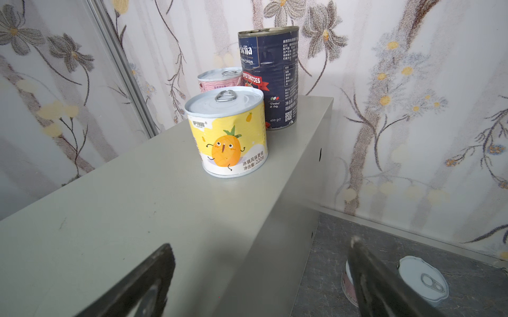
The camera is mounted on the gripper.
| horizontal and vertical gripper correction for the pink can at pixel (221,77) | Left by 2.1 inches and up by 2.4 inches |
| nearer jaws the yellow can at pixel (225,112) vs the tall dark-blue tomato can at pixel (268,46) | The yellow can |
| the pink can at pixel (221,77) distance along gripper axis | 8.4 inches |
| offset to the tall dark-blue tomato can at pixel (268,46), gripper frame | Right by 0.4 inches, up by 3.8 inches and forward by 6.2 inches |
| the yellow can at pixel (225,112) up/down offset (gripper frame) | Up by 1.9 inches |
